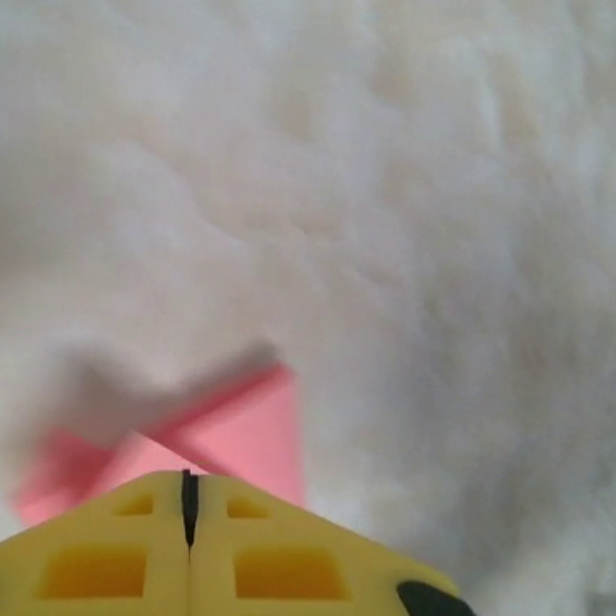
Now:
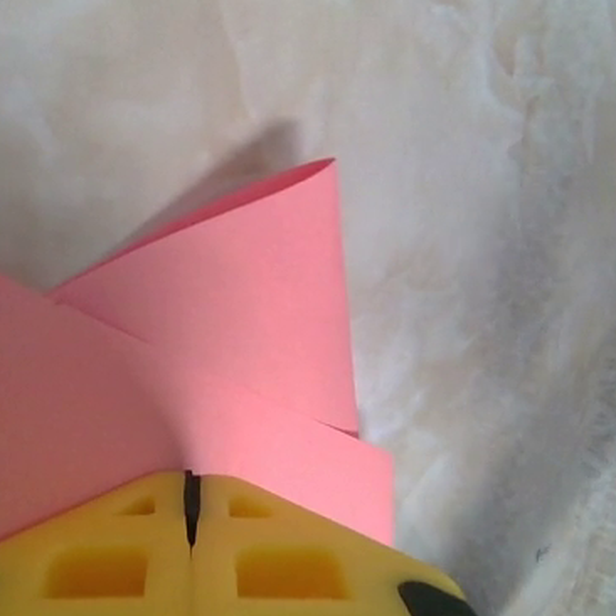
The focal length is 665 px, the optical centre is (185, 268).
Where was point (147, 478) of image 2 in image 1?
moved
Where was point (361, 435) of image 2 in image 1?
hidden
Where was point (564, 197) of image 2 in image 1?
[485, 388]
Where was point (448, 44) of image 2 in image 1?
[389, 305]
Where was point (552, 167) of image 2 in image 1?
[473, 369]
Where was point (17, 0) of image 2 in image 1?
[172, 323]
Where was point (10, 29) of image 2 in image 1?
[168, 335]
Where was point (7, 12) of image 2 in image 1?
[167, 329]
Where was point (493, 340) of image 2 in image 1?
[427, 488]
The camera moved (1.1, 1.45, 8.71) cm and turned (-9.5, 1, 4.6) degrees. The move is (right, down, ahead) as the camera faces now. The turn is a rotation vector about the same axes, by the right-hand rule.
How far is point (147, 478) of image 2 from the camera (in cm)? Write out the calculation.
In image 1: it moved, so can't triangulate
Estimated depth ≈ 8.8 cm
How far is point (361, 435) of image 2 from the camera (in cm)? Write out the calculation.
In image 1: hidden, so can't triangulate
Estimated depth ≈ 12.9 cm
